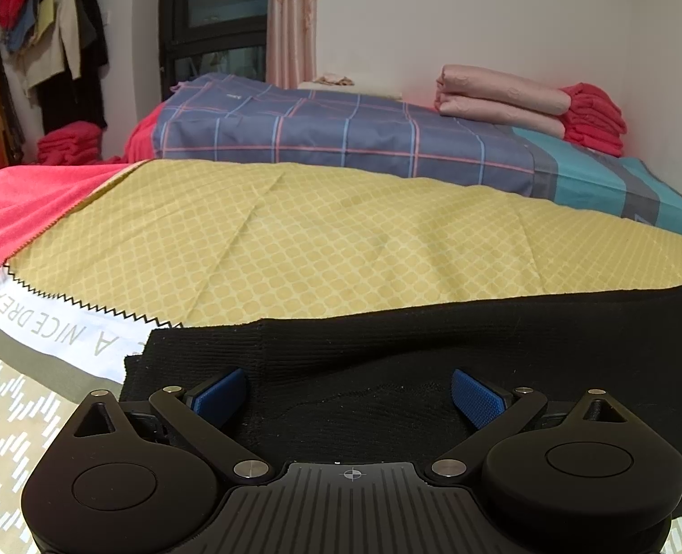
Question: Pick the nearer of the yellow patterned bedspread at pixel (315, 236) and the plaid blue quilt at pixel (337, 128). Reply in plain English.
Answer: The yellow patterned bedspread, I think.

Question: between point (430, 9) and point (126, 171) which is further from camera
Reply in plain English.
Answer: Point (430, 9), I'd say.

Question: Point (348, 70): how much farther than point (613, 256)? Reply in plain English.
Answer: 95.3 centimetres, approximately.

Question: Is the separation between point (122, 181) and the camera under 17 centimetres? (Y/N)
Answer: N

